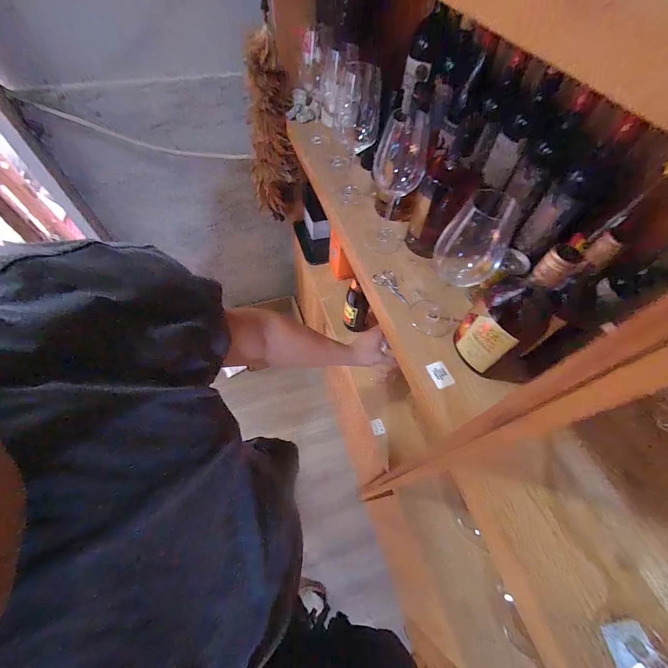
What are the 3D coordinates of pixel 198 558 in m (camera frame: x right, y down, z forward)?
(-0.110, 0.181, 0.246)

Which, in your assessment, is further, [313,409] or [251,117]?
[313,409]

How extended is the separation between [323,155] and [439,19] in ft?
1.10

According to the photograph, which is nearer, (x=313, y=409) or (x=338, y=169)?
(x=338, y=169)

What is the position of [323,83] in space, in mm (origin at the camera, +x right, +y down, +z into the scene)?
(-23, -566, 680)

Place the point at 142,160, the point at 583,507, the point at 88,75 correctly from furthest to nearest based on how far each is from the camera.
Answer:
the point at 142,160 > the point at 88,75 > the point at 583,507

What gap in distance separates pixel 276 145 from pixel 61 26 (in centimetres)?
52.5

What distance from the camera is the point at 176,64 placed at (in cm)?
77.6

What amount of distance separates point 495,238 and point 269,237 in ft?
3.48

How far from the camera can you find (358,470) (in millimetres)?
1428

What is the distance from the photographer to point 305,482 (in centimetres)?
144.3

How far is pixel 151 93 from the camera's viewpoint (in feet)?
2.69

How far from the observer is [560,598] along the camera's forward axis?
1.097 ft

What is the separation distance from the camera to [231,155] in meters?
0.98

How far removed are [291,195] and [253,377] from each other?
971 mm

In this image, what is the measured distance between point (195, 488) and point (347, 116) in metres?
0.72

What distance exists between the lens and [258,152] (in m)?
0.94

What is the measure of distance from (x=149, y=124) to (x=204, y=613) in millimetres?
1139

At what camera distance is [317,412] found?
1.56 m

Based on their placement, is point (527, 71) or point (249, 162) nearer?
point (527, 71)

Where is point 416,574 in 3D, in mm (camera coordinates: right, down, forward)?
(207, 602, 764)

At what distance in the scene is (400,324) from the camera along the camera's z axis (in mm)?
530

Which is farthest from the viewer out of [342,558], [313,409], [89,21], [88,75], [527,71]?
[313,409]
